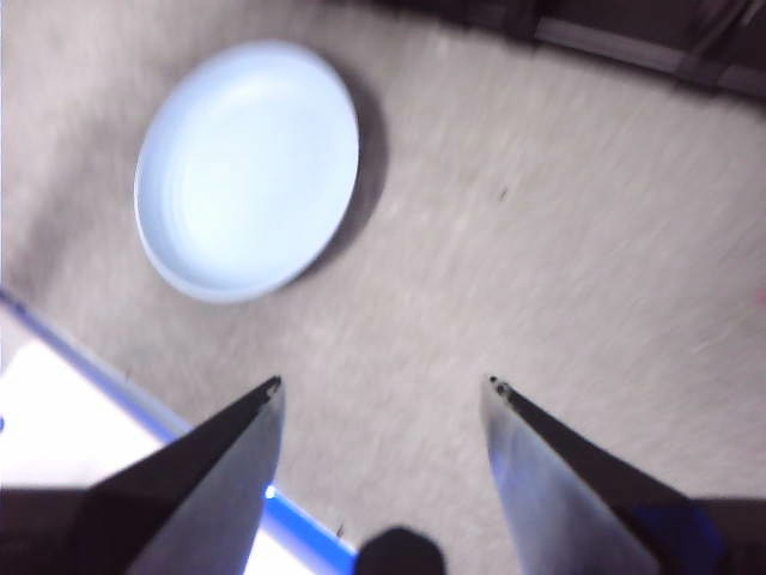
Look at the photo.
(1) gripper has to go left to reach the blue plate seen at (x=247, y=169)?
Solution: yes
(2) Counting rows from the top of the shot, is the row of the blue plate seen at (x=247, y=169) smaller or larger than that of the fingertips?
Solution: smaller
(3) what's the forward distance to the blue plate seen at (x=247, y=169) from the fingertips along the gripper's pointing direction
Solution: around 32.3 cm
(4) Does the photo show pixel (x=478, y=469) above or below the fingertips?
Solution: below
